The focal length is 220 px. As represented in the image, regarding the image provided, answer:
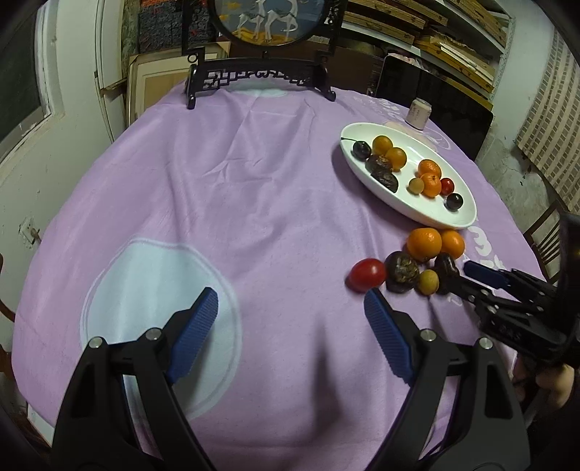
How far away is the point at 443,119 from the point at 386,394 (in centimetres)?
154.8

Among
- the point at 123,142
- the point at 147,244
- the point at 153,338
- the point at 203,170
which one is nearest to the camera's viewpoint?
the point at 153,338

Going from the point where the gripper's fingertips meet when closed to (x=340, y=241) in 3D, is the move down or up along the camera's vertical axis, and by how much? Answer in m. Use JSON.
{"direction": "up", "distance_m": 0.024}

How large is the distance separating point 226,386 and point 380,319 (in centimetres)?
11.2

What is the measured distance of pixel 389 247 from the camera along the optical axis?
22.5cm

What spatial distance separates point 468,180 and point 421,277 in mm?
385

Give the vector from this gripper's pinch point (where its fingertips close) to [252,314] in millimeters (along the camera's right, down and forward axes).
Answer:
(-28, 29, 27)

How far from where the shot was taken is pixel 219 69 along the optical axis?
0.410 m

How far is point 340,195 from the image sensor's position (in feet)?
0.870

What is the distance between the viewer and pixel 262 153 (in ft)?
0.960

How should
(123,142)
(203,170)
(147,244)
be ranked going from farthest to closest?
(123,142)
(203,170)
(147,244)

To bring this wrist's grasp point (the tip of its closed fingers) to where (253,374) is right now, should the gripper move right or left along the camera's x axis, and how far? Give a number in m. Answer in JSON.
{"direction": "left", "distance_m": 0.025}

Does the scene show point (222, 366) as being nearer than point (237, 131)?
Yes

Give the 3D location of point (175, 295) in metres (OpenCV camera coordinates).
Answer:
(-0.090, 0.052, 0.152)

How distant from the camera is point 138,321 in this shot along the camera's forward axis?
0.127 m

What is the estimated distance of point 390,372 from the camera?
0.138m

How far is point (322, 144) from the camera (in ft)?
1.114

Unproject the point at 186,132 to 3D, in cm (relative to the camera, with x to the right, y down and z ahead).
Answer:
(-17.2, -16.1, 31.7)

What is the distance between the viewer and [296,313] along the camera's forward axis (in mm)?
164

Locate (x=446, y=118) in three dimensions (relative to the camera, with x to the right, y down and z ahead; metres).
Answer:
(1.014, -0.722, 1.041)

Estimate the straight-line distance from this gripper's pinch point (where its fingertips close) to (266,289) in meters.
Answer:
0.046

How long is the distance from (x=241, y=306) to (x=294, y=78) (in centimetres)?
60.1

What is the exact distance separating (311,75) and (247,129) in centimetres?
36.6

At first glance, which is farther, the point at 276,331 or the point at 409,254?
the point at 409,254

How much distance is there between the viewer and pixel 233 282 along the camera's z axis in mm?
167

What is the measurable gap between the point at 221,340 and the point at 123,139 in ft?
1.211

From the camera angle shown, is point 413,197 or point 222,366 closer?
point 222,366
